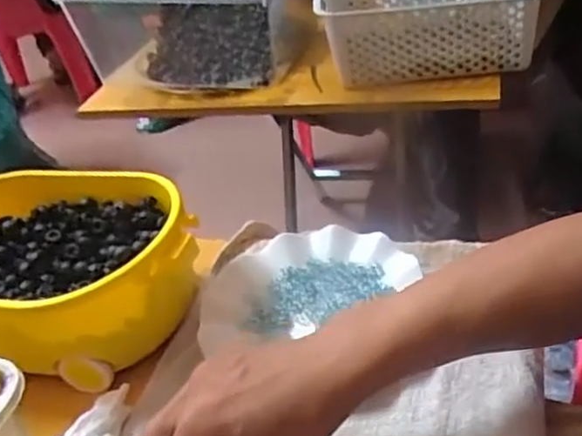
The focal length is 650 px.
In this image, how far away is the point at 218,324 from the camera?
1.797 feet

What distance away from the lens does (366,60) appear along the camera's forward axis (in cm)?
87.4

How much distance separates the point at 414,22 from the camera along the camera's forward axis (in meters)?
0.83

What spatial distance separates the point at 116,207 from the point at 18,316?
0.453ft

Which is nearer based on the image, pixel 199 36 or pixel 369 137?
pixel 199 36

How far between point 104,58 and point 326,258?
1.48m

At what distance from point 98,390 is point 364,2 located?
2.433 ft

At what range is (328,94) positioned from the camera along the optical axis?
3.000 feet

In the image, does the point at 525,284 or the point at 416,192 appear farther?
the point at 416,192

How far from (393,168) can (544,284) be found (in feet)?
2.75

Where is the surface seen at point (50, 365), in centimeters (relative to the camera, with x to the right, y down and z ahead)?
(-17.9, 11.3, 54.5)

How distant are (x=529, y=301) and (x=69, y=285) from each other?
0.37 metres

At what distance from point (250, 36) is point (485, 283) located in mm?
759

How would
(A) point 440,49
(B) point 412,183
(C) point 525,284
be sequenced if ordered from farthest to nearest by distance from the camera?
(B) point 412,183 > (A) point 440,49 > (C) point 525,284

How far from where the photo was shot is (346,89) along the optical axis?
913mm

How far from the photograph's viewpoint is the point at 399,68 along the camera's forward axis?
884 mm

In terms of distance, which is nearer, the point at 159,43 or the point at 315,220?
the point at 159,43

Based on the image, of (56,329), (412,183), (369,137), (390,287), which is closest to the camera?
(56,329)

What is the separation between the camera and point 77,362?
1.751ft

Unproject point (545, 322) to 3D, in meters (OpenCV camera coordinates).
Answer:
(0.163, 0.068, 0.397)

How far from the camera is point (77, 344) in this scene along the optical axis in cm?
51.4

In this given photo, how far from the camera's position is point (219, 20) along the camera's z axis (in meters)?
1.03

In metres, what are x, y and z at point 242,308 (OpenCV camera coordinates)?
(-0.038, 0.076, 0.566)
